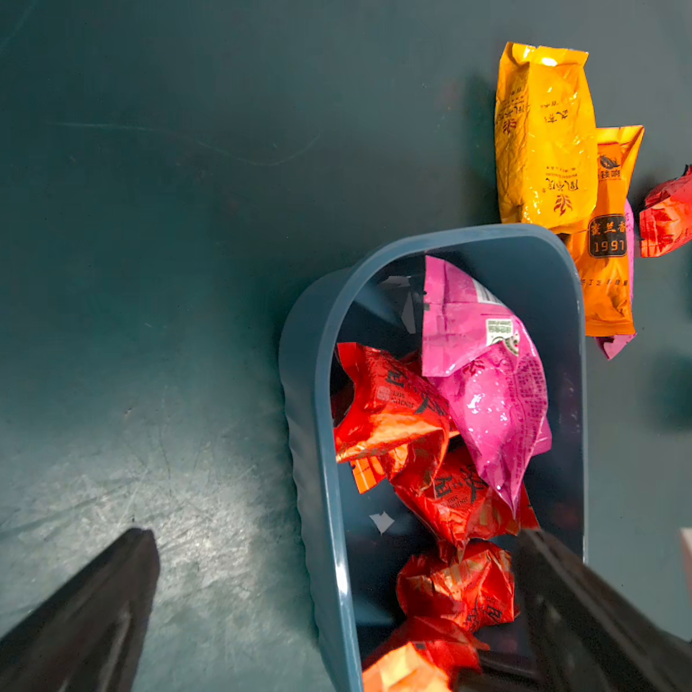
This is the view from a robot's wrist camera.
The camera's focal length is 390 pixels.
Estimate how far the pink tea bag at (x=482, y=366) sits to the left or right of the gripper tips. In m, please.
0.067 meters to the right
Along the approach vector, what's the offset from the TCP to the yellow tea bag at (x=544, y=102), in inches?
~7.7 inches
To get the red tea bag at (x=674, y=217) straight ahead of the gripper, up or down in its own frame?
up
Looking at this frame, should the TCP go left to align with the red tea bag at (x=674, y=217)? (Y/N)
N
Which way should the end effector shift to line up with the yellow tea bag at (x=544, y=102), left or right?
right
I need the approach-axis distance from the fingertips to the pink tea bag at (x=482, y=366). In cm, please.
~9.3 centimeters
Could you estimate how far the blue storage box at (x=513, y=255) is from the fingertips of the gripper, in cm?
~16.0 centimeters
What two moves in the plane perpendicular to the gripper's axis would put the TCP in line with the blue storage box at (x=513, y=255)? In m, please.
0.088 meters to the right and 0.035 meters up
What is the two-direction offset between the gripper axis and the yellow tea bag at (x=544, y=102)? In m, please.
0.120 meters to the right and 0.101 meters up
